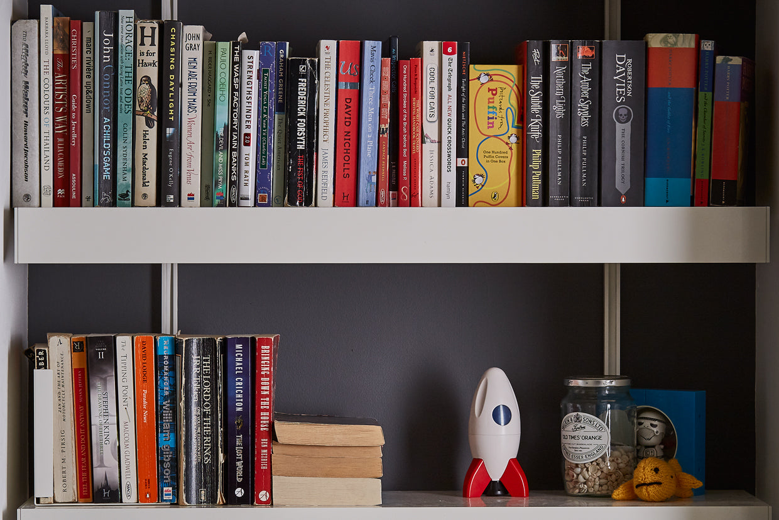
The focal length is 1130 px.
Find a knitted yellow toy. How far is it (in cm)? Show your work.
Location: (656, 481)
Edges: (614, 490), (700, 480)
Apparent size = √((700 − 614)² + (490 − 480)²) = 87 px
True size ≈ 10.3 cm
Depth = focal length × true size / apparent size = 1130 × 10.3 / 87 = 133.8 cm
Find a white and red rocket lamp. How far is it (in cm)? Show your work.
Location: (494, 439)
Edges: (494, 367), (494, 493)
Apparent size = 493 − 367 = 126 px
True size ≈ 15.3 cm
Depth = focal length × true size / apparent size = 1130 × 15.3 / 126 = 137.2 cm
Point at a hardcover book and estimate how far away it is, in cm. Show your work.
Location: (127, 103)
Edges: (123, 204), (127, 9)
Apparent size = √((127 − 123)² + (204 − 9)²) = 195 px
True size ≈ 22.9 cm
Depth = focal length × true size / apparent size = 1130 × 22.9 / 195 = 132.7 cm
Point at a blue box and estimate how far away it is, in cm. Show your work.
Location: (681, 425)
Edges: (662, 390), (703, 492)
Apparent size = √((703 − 662)² + (492 − 390)²) = 110 px
True size ≈ 13.6 cm
Depth = focal length × true size / apparent size = 1130 × 13.6 / 110 = 139.7 cm
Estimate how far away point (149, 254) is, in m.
1.326
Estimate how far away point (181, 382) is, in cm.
133.9
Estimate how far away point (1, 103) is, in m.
1.326
